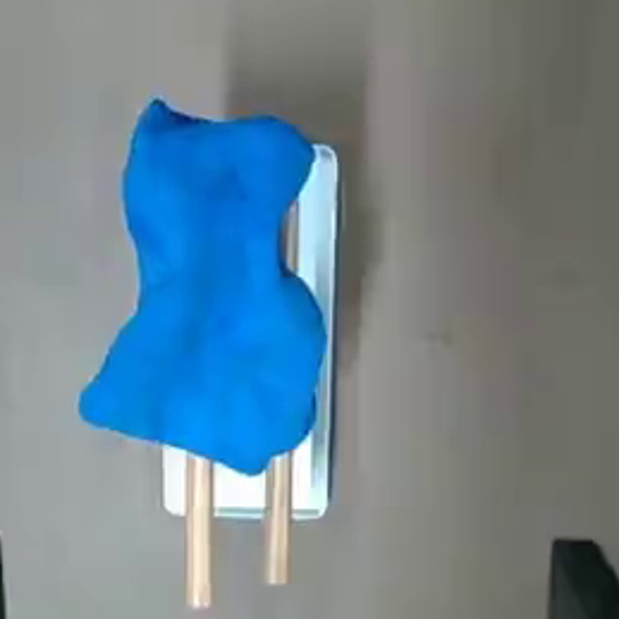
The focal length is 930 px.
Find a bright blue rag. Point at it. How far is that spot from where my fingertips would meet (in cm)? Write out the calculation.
Where the fingertips would meet: at (282, 553), depth: about 15.6 cm
Bright blue rag: at (213, 364), depth: about 42.2 cm
Ahead = object depth - fingertip depth = 42.2 - 15.6 = 26.6 cm
Right of the fingertips: about -4.5 cm
Down from the fingertips: about 0.0 cm
Total distance = sqrt(ahead^2 + right^2 + down^2) = sqrt(26.6^2 + (-4.5)^2 + 0.0^2) = 27.0 cm
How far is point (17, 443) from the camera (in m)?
0.595
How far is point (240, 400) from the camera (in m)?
0.430
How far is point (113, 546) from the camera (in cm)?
60.1
